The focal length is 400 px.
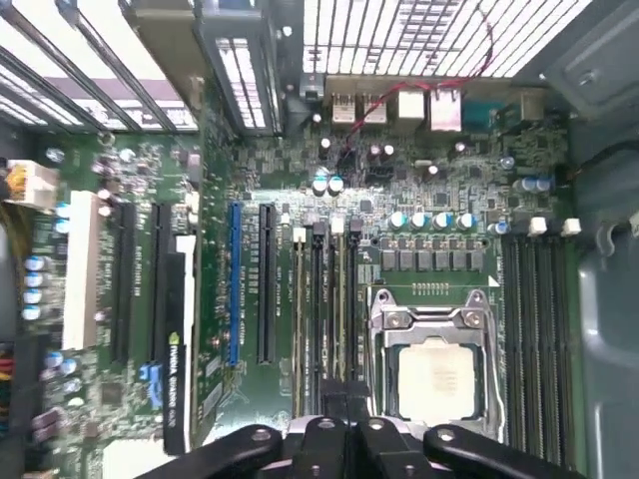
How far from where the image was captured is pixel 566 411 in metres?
0.23

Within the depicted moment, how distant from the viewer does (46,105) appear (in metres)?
0.20

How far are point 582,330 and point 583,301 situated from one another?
0.02m

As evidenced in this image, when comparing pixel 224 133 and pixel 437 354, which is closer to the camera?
pixel 224 133

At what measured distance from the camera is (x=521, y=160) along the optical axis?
24.2 cm

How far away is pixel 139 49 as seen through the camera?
149 millimetres

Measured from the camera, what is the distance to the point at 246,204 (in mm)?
232

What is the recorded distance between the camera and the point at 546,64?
0.19 m

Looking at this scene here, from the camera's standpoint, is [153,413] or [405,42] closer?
[405,42]

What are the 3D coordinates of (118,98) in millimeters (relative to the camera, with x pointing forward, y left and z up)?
(190, 97, 71)

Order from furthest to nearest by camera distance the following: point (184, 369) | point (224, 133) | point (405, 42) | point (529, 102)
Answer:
point (529, 102)
point (224, 133)
point (405, 42)
point (184, 369)

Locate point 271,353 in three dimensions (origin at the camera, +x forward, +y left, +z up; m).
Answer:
(0.222, 0.026, -0.061)

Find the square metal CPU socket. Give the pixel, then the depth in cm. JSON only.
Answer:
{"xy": [434, 374], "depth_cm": 22.0}

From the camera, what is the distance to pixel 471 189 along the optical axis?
239 mm

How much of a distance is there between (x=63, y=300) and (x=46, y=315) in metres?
0.01

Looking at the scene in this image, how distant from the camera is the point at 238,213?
22.7 centimetres

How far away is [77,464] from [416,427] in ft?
0.62

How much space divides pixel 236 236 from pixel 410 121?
0.380 feet
